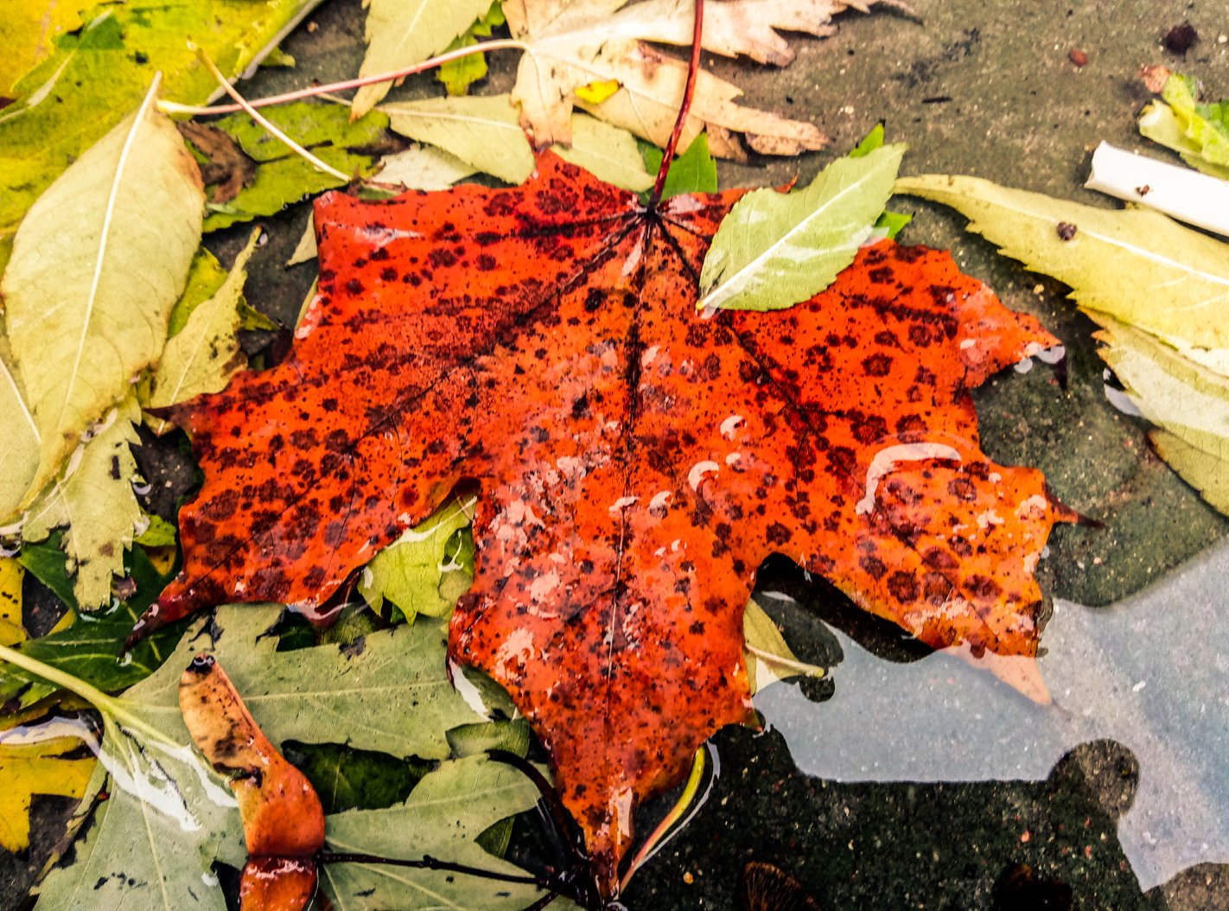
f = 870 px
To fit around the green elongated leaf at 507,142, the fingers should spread 1.2cm.
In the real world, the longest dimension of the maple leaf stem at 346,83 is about 5.2cm.
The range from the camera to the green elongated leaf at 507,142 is 12.6cm.
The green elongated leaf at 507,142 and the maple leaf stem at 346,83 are 2.5cm apart.
